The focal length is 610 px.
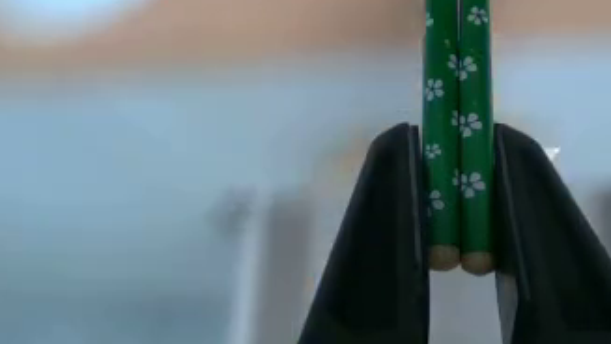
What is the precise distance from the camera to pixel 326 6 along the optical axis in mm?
297

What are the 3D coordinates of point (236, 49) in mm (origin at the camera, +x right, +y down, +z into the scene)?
(-32, -59, 301)

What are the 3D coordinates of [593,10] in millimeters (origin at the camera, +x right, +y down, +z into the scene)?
(125, -71, 249)

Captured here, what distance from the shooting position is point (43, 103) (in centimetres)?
32.6

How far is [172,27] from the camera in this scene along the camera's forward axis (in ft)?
1.04

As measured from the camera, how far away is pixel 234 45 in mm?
303

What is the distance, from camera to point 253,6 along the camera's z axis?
1.015 feet

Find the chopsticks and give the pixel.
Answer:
(458, 30)

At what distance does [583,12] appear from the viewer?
9.85 inches

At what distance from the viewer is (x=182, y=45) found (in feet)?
1.02

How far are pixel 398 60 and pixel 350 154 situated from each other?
3.15 inches

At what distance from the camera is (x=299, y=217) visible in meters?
0.45
